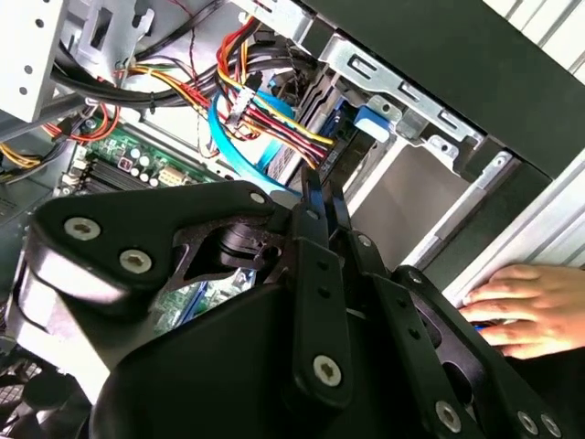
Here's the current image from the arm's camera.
Q: Camera-to-spot at pixel (389, 69) range? A rough figure will do.
A: 149 millimeters
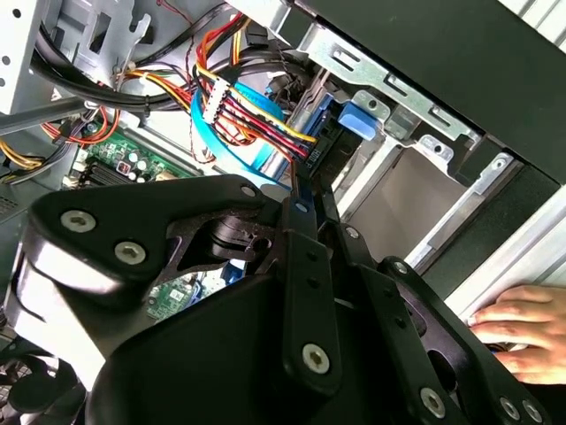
Q: Camera-to-spot at pixel (113, 112) range? A rough figure will do.
A: 296 millimeters
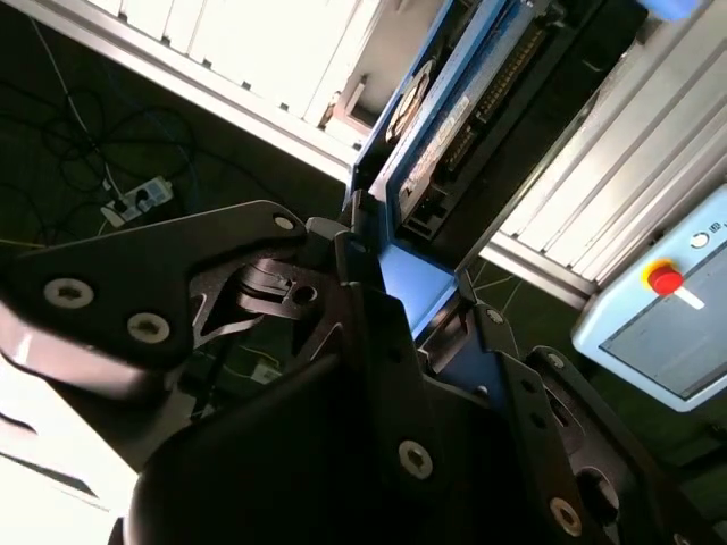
Q: Camera-to-spot at pixel (200, 157) range? A rough figure will do.
A: 1309 millimeters
